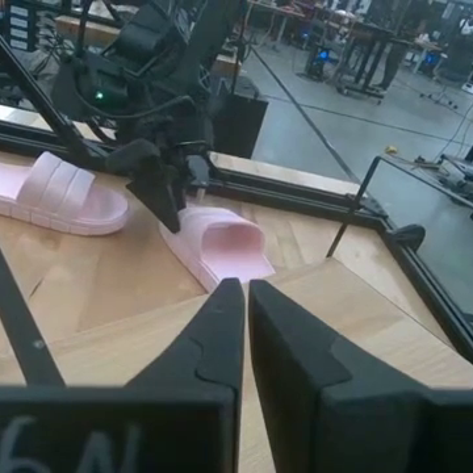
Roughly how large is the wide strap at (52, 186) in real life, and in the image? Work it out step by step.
Actual size: about 6.9 cm
Opposite edges: (29, 175), (85, 202)
Apparent size = sqrt((85 - 29)^2 + (202 - 175)^2) = 62 px
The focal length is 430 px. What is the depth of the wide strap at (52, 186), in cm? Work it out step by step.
Depth = focal length * actual size / apparent size = 430 * 6.9 / 62 = 47.9 cm
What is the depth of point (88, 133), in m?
0.743
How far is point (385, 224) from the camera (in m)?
0.682
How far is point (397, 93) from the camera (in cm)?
449.5
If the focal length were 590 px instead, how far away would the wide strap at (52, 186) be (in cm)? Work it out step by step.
Depth = focal length * actual size / apparent size = 590 * 6.9 / 62 = 65.7 cm
